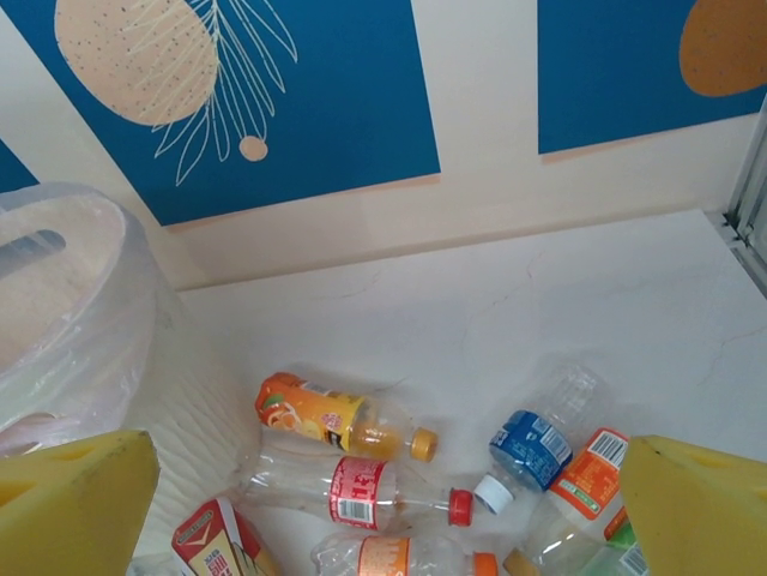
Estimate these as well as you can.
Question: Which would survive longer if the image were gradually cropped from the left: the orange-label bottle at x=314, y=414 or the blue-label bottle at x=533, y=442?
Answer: the blue-label bottle

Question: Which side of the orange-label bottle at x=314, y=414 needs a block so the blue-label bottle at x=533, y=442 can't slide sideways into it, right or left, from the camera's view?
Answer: right

